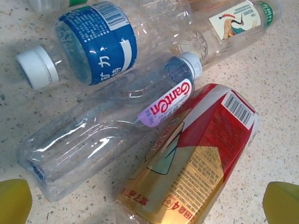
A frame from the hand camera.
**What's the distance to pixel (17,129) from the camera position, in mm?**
roughly 194 mm

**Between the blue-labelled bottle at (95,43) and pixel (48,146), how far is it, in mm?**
roughly 82 mm

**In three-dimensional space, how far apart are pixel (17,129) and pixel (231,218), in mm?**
roughly 229 mm

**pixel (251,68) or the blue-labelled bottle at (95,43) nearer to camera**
the blue-labelled bottle at (95,43)

